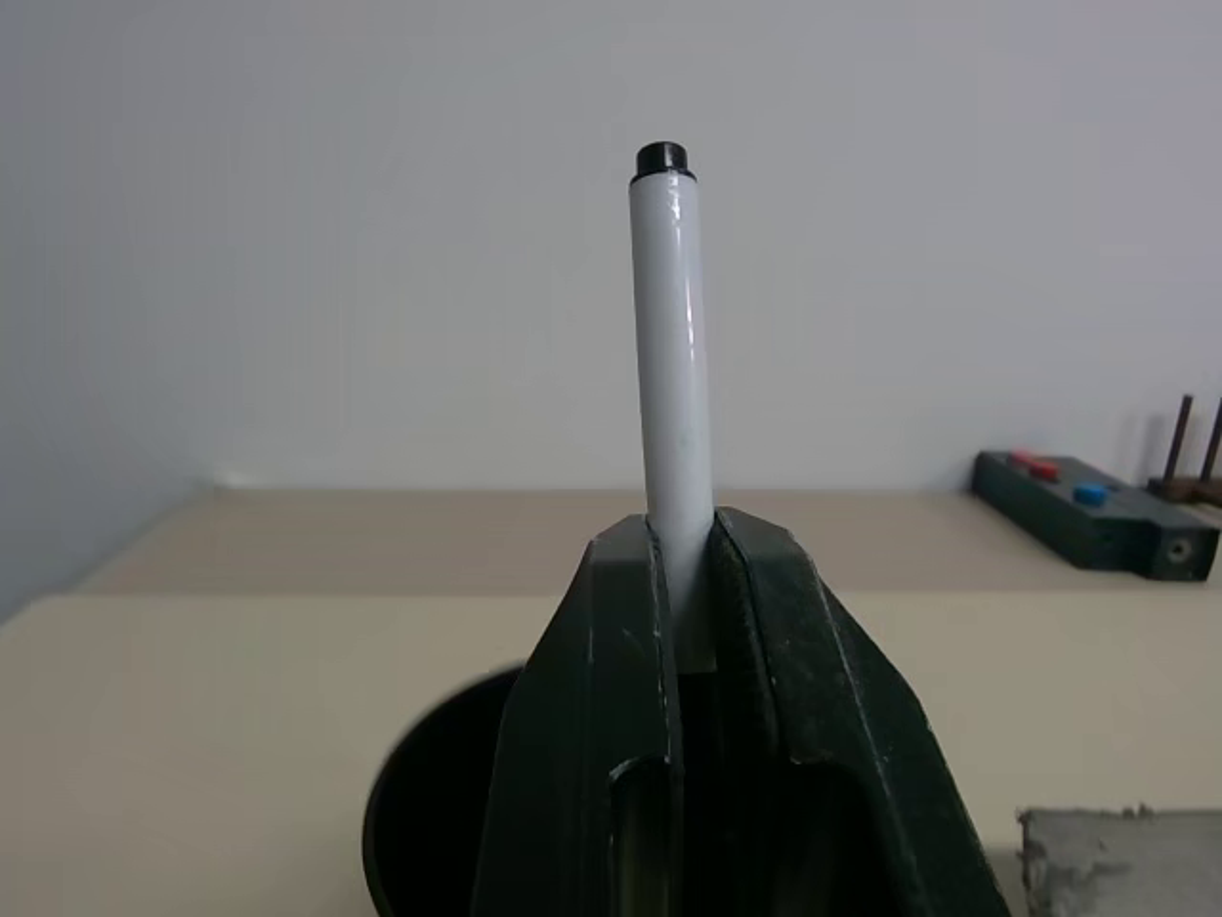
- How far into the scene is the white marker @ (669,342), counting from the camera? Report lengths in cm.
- 9.3 cm.
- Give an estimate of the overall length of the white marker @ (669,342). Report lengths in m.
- 0.058 m.
